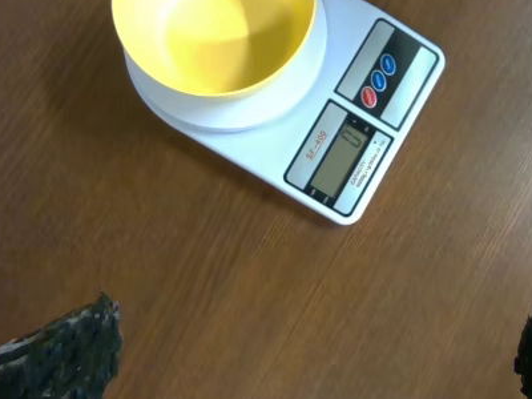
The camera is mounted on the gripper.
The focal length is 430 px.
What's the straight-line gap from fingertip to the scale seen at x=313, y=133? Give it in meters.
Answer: 0.224 m.
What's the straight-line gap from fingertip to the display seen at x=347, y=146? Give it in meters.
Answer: 0.225 m.
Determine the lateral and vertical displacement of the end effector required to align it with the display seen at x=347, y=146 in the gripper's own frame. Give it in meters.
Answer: 0.015 m right; 0.044 m down.
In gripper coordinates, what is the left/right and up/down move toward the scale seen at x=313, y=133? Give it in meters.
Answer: 0.009 m left; 0.035 m down.
